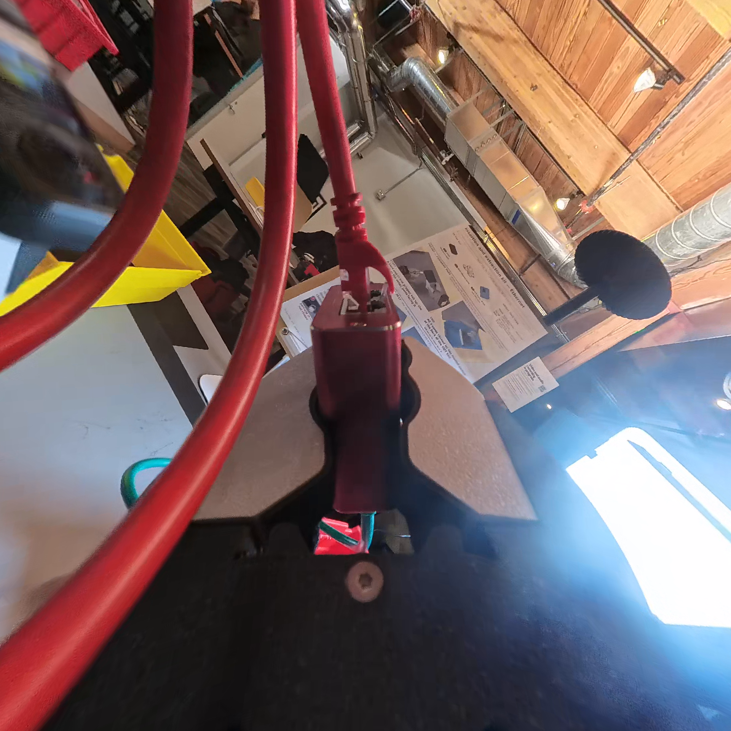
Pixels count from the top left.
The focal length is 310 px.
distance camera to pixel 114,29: 2.45 metres.
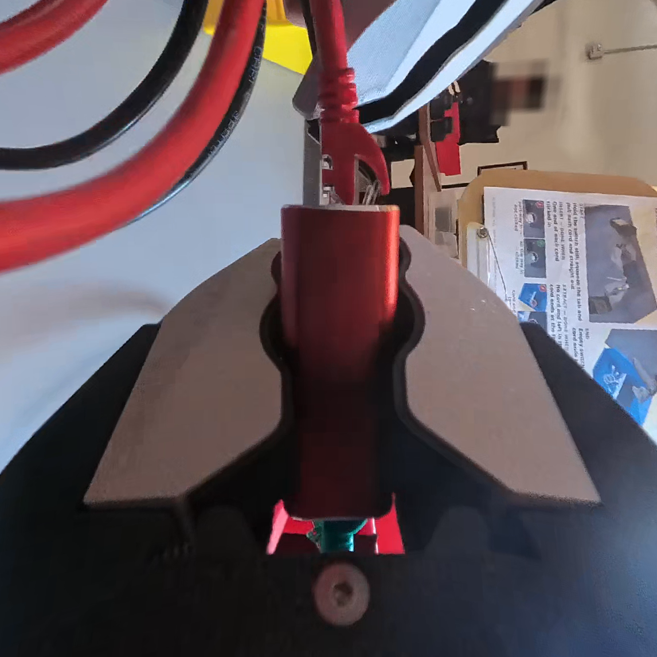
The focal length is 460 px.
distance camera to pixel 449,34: 0.11 metres.
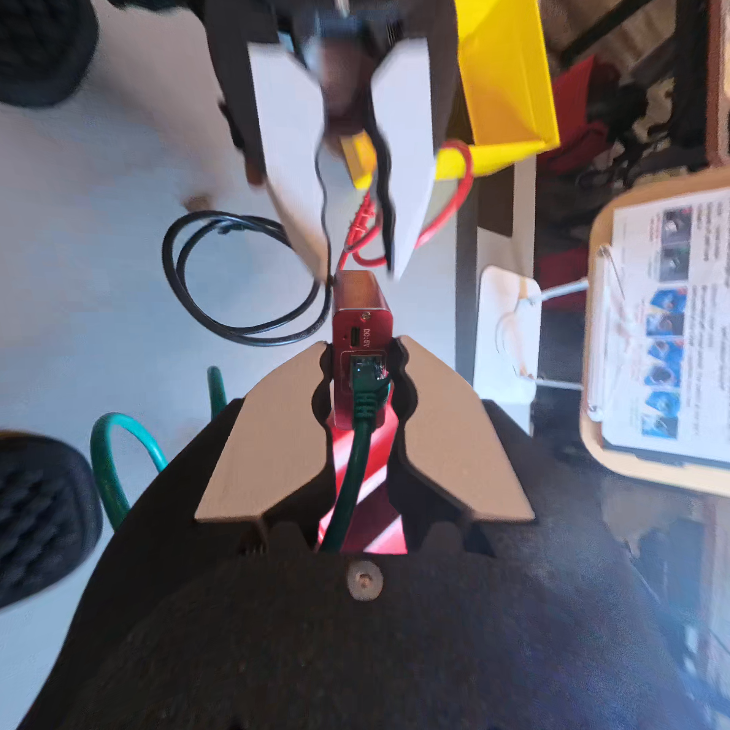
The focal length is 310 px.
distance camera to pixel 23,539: 0.23 metres.
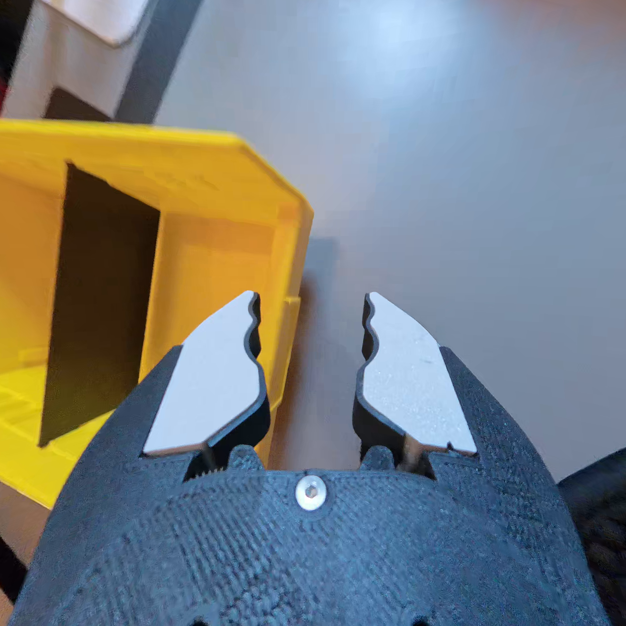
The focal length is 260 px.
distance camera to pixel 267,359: 0.16 metres.
